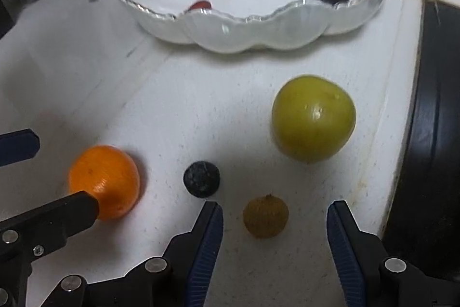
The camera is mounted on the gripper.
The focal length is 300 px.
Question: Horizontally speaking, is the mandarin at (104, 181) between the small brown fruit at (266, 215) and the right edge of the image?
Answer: no

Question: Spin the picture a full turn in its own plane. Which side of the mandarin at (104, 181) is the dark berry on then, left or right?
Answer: right

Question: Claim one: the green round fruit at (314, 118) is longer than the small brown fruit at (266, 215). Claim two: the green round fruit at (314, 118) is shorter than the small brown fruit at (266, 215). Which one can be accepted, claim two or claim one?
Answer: claim one

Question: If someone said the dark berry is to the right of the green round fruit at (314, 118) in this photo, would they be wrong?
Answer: yes

